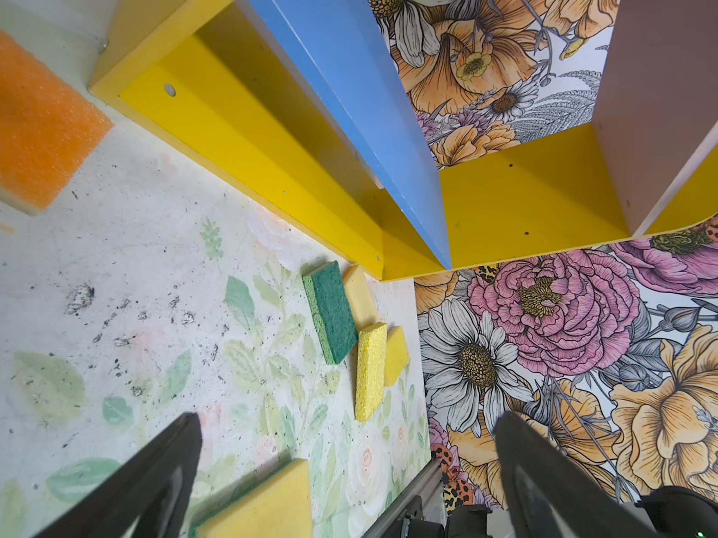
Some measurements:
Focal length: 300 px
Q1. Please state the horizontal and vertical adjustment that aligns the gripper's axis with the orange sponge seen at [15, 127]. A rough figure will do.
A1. In the end effector's frame, pointing the fingers straight at the orange sponge seen at [15, 127] calls for a shift of 17 cm left and 7 cm up.

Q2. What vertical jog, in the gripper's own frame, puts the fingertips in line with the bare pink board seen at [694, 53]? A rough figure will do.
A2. The up/down offset of the bare pink board seen at [694, 53] from the tool axis, in the gripper frame, is 12 cm up.

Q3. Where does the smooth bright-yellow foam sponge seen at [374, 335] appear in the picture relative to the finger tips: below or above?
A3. In the picture, the smooth bright-yellow foam sponge seen at [374, 335] is above the finger tips.

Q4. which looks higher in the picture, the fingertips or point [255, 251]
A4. In the picture, point [255, 251] appears higher than the fingertips.

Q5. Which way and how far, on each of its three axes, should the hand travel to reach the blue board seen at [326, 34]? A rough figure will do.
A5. In the tool frame, the blue board seen at [326, 34] is offset from the fingertips by 1 cm left, 12 cm up and 19 cm forward.

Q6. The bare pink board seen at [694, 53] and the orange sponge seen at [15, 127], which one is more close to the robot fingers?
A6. Comparing the bare pink board seen at [694, 53] with the orange sponge seen at [15, 127], the fingertips are nearer to the orange sponge.

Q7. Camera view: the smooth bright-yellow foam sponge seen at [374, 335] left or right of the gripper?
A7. To bring the tool in line with the smooth bright-yellow foam sponge seen at [374, 335], nudge it right.

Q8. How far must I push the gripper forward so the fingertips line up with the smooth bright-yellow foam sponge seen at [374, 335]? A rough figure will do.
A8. The approach depth from the fingertips to the smooth bright-yellow foam sponge seen at [374, 335] is about 29 cm.

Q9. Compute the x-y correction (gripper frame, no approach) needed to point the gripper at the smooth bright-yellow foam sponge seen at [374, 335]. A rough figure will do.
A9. The in-plane displacement from the gripper axis to the smooth bright-yellow foam sponge seen at [374, 335] amounts to 4 cm right and 21 cm down.

